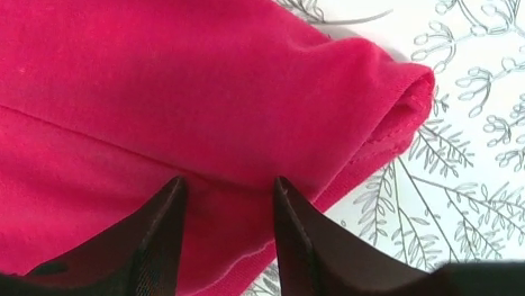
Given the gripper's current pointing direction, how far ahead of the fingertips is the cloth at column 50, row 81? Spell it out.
One centimetre
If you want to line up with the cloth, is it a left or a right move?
Left
